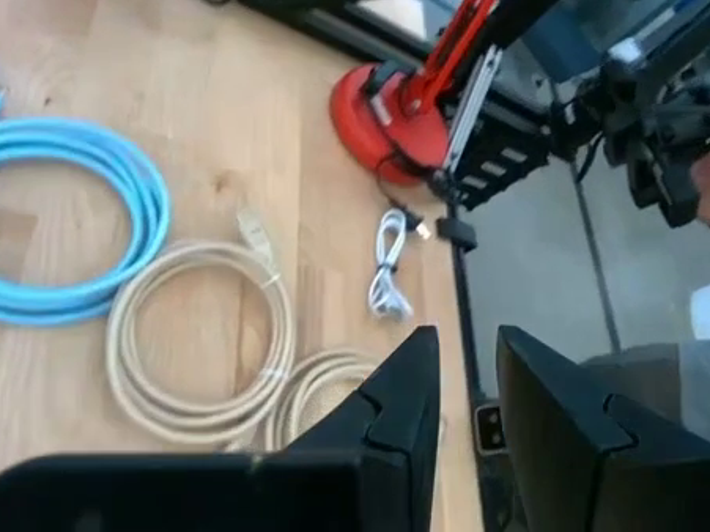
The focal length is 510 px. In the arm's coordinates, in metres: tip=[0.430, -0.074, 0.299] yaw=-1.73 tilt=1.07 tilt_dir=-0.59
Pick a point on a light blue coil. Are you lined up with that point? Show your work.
Light blue coil: pixel (38, 224)
Spot straight below the gripper: (143, 498)
Error right in the image ≈ -0.110 m
Error up in the image ≈ 0.157 m
Image right, in the arm's axes = (cos(yaw), sin(yaw)) = (cos(-1.73), sin(-1.73)) = (-0.159, -0.987)
Image up, in the arm's axes = (-sin(yaw), cos(yaw)) = (0.987, -0.159)
Move = error right × image right + error up × image up = -0.110 × (-0.159, -0.987) + 0.157 × (0.987, -0.159) = (0.172, 0.084) m
Target = tip + move = (0.430, -0.074) + (0.172, 0.084) = (0.602, 0.010) m
Length of the move = √(0.172² + 0.084²) = 0.191 m
Lined up (within 0.02 m)? 0.191 ≥ 0.02, so no
